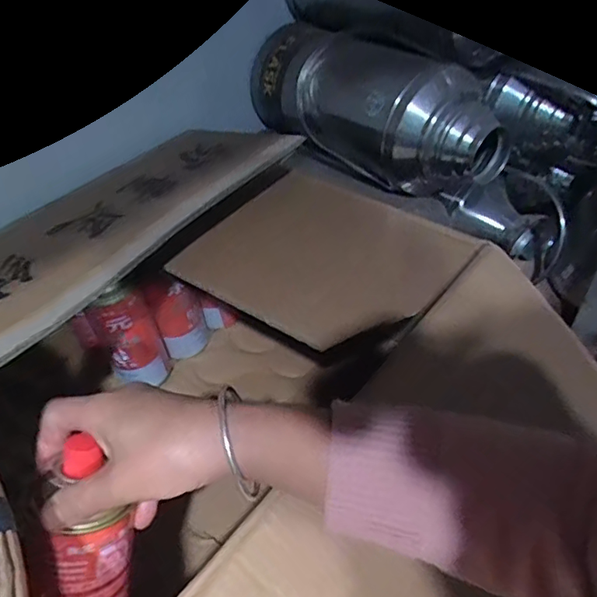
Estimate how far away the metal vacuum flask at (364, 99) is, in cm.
69.7
